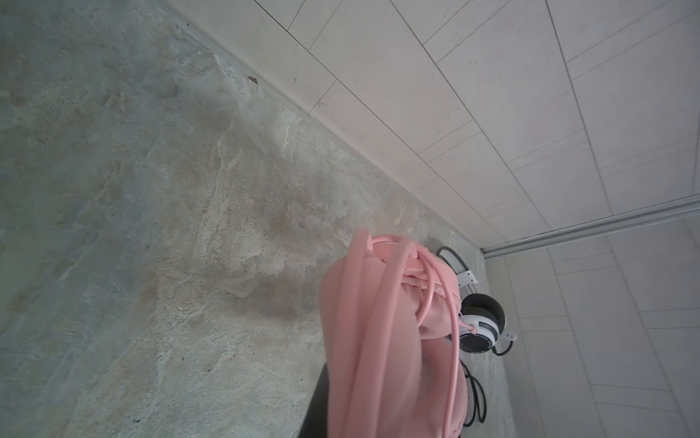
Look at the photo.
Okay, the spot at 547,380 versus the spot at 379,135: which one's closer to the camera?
spot at 379,135
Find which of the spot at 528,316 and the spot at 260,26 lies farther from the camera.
spot at 528,316
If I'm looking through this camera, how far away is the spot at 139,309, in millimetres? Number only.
219
